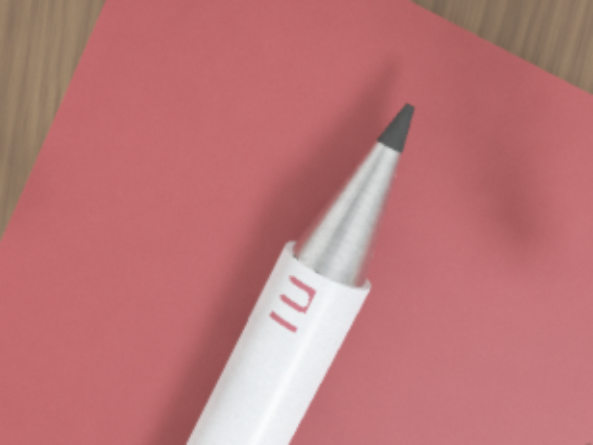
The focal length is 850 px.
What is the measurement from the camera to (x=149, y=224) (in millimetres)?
170

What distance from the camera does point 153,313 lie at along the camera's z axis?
6.83 inches

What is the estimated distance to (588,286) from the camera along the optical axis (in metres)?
0.161

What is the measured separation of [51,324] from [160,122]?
4.9 cm

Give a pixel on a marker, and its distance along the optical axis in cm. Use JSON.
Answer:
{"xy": [278, 361], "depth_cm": 15.3}

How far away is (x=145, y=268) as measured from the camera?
0.564 ft

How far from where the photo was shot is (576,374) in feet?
0.541

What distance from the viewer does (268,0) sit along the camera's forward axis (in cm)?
15.8

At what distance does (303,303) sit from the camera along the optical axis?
151 mm

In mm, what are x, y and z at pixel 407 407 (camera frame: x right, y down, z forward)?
(22, 37, 170)

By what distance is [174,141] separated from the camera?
166 mm

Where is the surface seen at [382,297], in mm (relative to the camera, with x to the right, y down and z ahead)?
(17, 15, 167)
